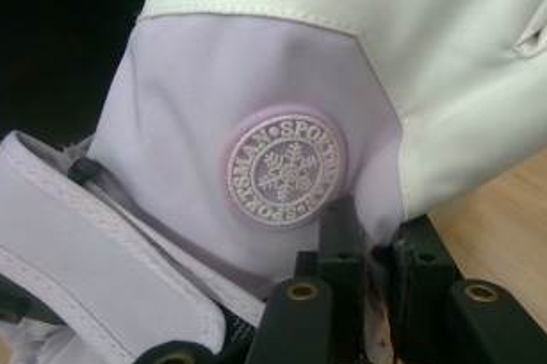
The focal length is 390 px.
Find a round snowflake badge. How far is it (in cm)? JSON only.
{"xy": [284, 168], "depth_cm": 8.8}
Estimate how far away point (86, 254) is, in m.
0.09
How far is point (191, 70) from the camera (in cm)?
8.0
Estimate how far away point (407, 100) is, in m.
0.09
